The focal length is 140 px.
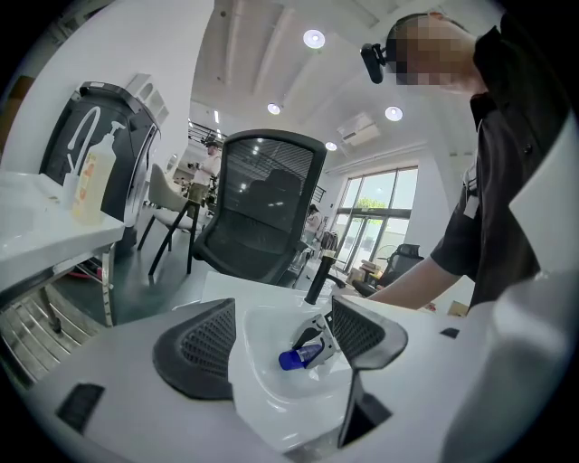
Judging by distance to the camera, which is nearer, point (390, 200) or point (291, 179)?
point (291, 179)

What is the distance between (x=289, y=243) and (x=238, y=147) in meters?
0.436

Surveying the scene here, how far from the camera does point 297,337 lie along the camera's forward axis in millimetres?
312

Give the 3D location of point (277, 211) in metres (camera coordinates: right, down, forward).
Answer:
(-0.030, -0.077, 0.493)

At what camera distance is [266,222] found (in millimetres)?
519

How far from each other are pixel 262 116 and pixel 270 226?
645.9 centimetres

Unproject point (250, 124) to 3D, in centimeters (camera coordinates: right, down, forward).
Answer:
(-150.7, -463.2, 487.3)

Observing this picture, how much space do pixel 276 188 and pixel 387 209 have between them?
188.77 inches

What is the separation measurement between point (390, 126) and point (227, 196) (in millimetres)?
5438

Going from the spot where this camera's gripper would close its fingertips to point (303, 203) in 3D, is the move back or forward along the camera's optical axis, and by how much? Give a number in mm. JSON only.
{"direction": "forward", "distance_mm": 339}

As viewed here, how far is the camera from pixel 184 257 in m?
1.209

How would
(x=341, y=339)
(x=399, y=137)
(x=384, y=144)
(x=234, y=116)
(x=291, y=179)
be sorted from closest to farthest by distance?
(x=341, y=339) → (x=291, y=179) → (x=399, y=137) → (x=384, y=144) → (x=234, y=116)

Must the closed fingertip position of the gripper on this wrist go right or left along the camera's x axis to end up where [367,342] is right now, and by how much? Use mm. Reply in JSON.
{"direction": "right", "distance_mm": 33}

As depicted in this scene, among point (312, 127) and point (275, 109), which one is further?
point (312, 127)

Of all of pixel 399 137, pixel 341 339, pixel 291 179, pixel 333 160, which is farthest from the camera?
pixel 333 160

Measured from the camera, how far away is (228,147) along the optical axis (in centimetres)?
51.5

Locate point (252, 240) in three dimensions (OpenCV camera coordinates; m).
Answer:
(-0.132, 0.036, 0.544)

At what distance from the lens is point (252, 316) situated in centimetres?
27.6

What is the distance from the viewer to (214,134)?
15.542ft

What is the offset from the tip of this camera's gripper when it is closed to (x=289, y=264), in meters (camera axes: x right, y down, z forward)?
(0.006, 0.068, 0.390)

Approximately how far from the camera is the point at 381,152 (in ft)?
12.396

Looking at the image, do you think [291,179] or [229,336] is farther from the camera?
[291,179]

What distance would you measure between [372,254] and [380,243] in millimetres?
429

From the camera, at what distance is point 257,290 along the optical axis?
0.383 meters

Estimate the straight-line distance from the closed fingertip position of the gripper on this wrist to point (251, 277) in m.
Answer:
0.396

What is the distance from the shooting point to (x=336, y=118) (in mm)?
3967

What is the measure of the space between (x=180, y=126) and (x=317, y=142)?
3759 mm
